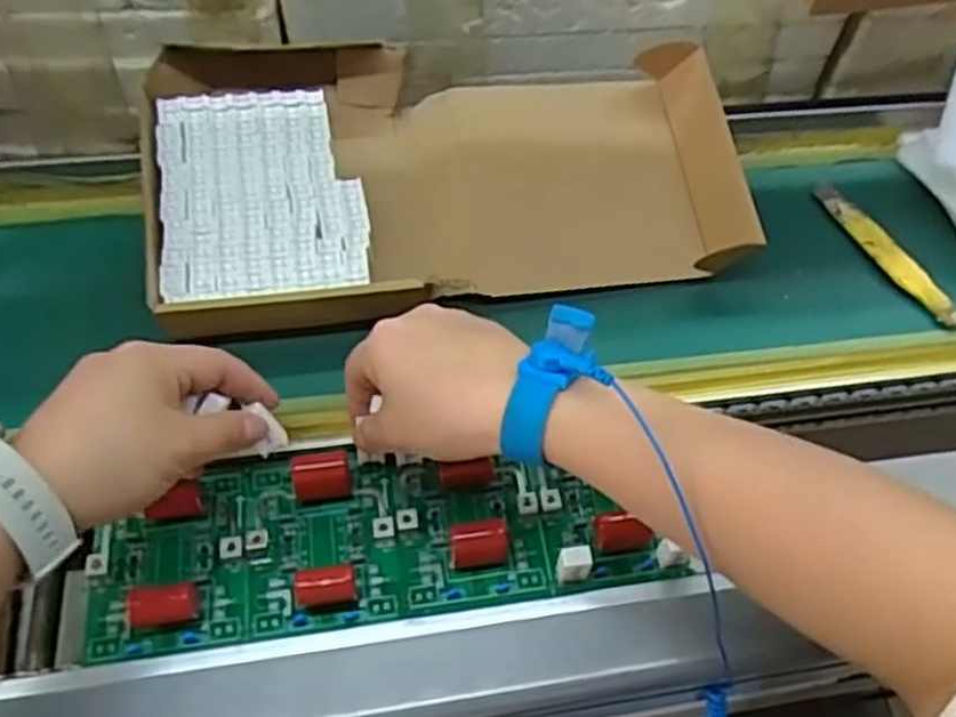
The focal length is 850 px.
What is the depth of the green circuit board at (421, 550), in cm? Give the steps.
Endpoints: (84, 645), (690, 557)
Physical span ≈ 30.2 cm
Span in pixels = √((690 − 84)² + (645 − 557)²) = 612 px
Depth = focal length × physical span / span in pixels = 850 × 30.2 / 612 = 41.9 cm
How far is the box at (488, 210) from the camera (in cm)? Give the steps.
Endpoints: (143, 195), (741, 164)
Physical span ≈ 36.7 cm
Span in pixels = √((741 − 143)² + (195 − 164)²) = 599 px
Depth = focal length × physical span / span in pixels = 850 × 36.7 / 599 = 52.1 cm
